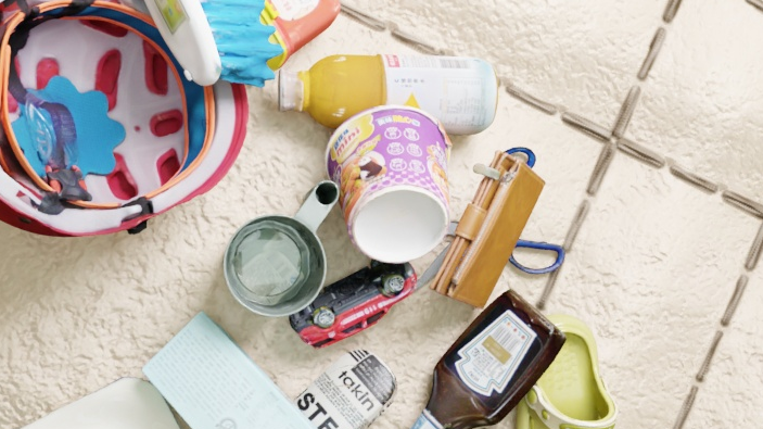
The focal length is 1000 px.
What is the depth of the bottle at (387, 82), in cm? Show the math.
Edge pixels: (277, 85), (497, 97)
Actual size ≈ 19.3 cm
Apparent size = sqrt((497 - 277)^2 + (97 - 85)^2) = 220 px
Distance from the camera = focal length * actual size / apparent size = 1000 * 19.3 / 220 = 87.7 cm
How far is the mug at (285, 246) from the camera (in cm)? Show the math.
Edge pixels: (333, 183), (243, 306)
Actual size ≈ 13.1 cm
Apparent size = sqrt((333 - 243)^2 + (306 - 183)^2) = 152 px
Distance from the camera = focal length * actual size / apparent size = 1000 * 13.1 / 152 = 86.2 cm
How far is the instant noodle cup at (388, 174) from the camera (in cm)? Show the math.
Edge pixels: (388, 105), (389, 263)
Actual size ≈ 13.4 cm
Apparent size = sqrt((389 - 388)^2 + (263 - 105)^2) = 158 px
Distance from the camera = focal length * actual size / apparent size = 1000 * 13.4 / 158 = 84.8 cm
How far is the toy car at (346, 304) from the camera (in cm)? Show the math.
Edge pixels: (296, 333), (414, 270)
Actual size ≈ 12.0 cm
Apparent size = sqrt((414 - 296)^2 + (333 - 270)^2) = 134 px
Distance from the camera = focal length * actual size / apparent size = 1000 * 12.0 / 134 = 89.6 cm
